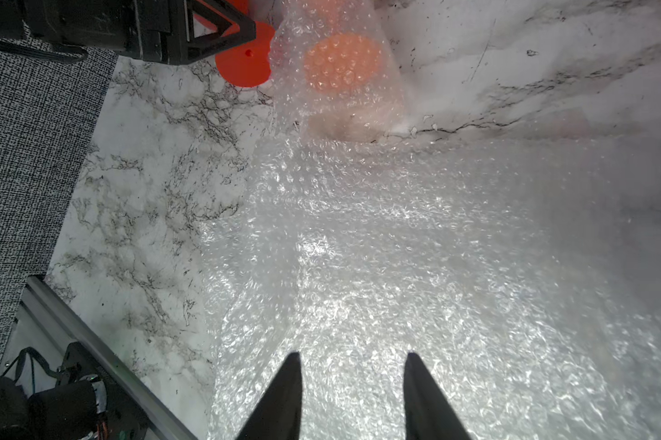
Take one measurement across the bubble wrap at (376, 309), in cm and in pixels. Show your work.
Real span ≈ 38.8 cm
Edge pixels: (207, 309), (644, 309)
Apparent span = 644 - 207 = 437 px
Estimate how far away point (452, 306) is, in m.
0.23
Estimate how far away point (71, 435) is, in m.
0.36
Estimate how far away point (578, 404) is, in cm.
19.4
